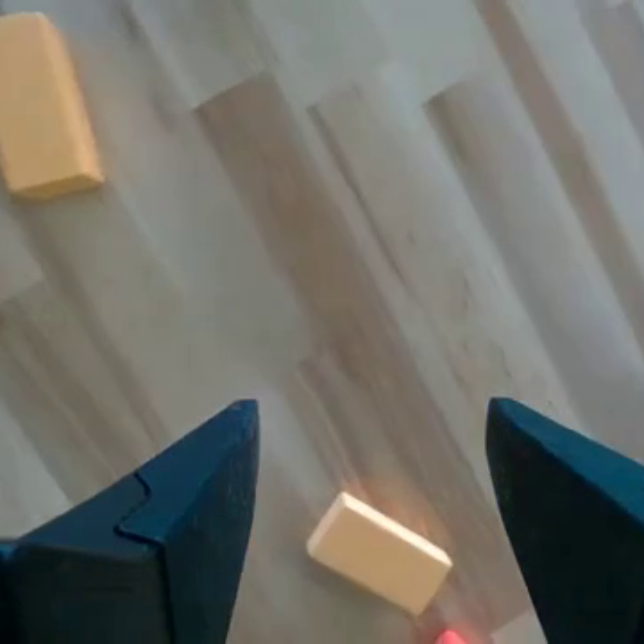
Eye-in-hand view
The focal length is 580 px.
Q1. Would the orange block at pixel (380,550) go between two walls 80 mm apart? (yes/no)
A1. yes

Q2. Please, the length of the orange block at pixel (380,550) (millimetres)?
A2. 66 mm

